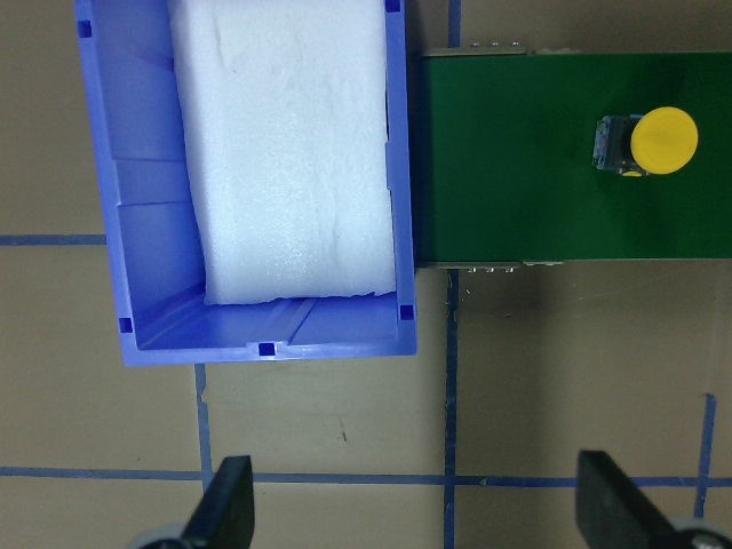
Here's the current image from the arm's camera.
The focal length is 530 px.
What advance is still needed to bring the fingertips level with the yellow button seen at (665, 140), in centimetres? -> 17.0cm
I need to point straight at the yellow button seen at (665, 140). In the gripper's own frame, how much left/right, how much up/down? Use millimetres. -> 162mm right; 120mm up
